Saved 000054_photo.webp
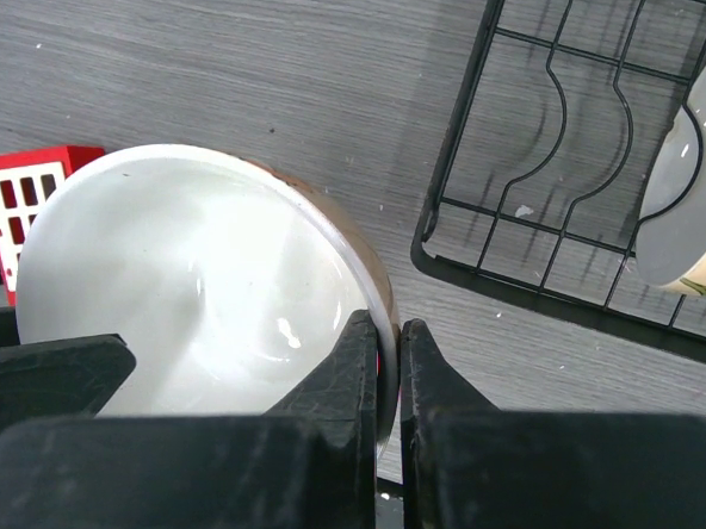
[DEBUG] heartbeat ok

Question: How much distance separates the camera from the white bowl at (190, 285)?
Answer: 17.8 cm

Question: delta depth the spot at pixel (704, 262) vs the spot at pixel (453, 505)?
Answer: 14.1 cm

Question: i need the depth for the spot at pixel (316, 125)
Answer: 30.8 cm

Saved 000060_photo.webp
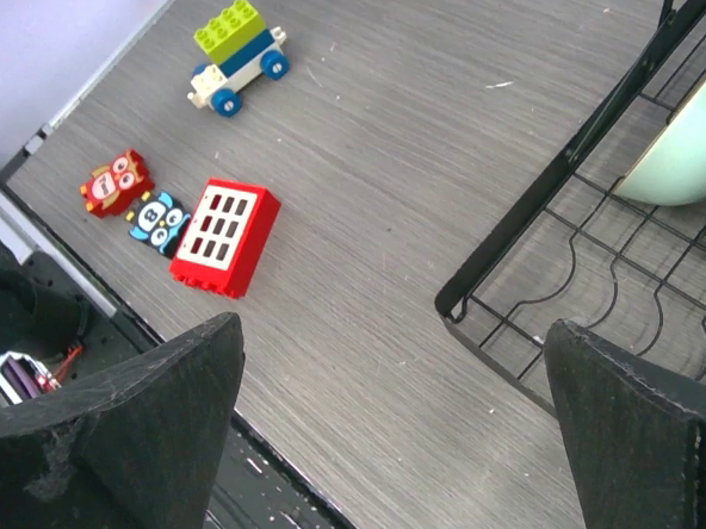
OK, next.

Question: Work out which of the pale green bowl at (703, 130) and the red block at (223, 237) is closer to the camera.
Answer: the pale green bowl

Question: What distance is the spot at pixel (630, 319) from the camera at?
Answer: 36.0 cm

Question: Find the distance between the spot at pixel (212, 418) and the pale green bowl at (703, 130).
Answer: 30.7 cm

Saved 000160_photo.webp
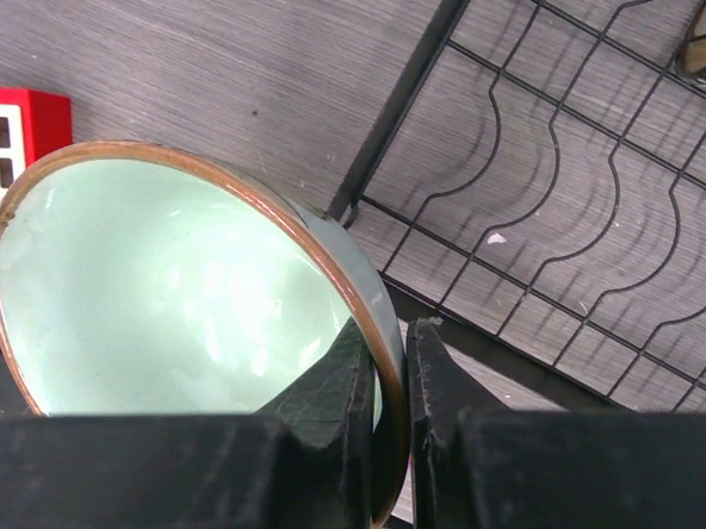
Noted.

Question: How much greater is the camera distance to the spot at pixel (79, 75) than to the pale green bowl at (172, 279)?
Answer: 15.8 cm

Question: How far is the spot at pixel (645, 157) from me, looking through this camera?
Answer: 26.6 cm

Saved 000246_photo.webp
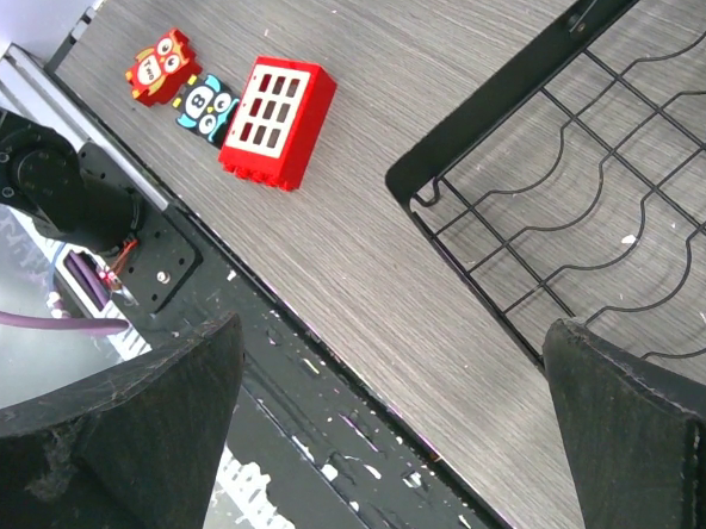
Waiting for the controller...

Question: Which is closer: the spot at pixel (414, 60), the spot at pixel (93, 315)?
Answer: the spot at pixel (414, 60)

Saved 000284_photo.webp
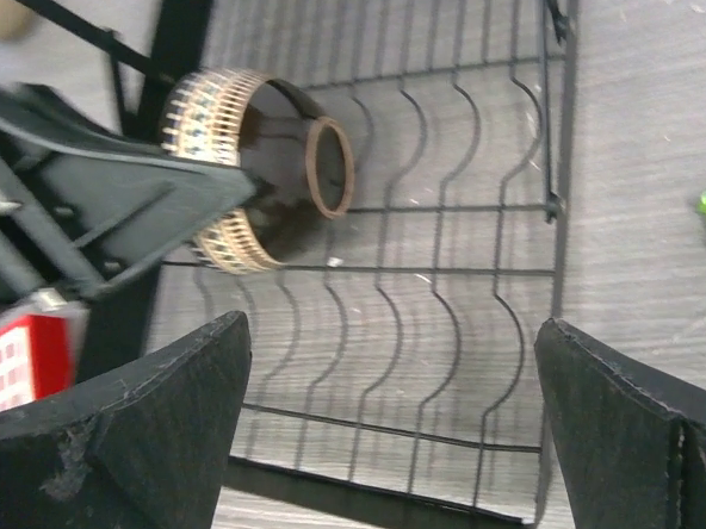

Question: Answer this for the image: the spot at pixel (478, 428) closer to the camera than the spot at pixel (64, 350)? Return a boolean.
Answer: true

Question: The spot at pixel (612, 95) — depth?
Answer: 28.4 cm

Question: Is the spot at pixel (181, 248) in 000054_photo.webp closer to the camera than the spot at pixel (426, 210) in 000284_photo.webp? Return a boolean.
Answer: true

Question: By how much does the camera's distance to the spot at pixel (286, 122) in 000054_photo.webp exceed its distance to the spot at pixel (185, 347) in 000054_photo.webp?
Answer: 13.0 cm

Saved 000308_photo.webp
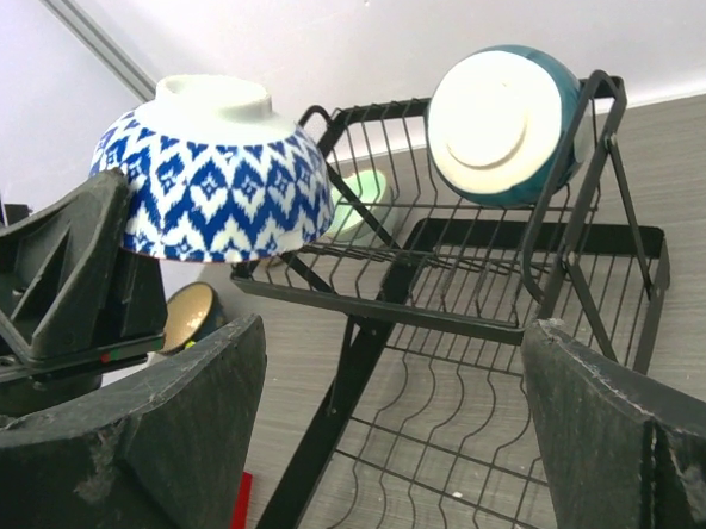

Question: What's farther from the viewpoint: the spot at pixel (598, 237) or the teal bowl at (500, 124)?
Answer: the spot at pixel (598, 237)

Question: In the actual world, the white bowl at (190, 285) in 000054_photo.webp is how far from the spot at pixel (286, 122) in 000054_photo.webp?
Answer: 16.3 cm

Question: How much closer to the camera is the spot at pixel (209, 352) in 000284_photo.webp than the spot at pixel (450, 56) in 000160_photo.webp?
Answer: 15.7 cm

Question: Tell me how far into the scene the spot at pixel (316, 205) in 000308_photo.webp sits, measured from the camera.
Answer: 23.5 cm

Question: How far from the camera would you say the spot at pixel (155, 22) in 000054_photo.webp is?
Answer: 32.0 cm

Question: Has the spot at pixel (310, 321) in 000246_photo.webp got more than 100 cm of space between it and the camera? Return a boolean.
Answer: false

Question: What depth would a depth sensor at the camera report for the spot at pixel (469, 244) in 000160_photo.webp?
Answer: 29.2 cm

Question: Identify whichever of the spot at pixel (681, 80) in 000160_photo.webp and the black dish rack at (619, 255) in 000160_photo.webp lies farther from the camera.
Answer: the black dish rack at (619, 255) in 000160_photo.webp

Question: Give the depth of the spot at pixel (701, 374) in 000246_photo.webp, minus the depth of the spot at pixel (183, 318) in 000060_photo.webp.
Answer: -20.6 cm

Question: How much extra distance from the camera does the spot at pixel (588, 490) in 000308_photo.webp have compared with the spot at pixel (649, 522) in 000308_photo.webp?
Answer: 2.3 cm

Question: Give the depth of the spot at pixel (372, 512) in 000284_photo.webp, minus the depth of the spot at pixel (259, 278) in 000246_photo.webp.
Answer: -14.2 cm

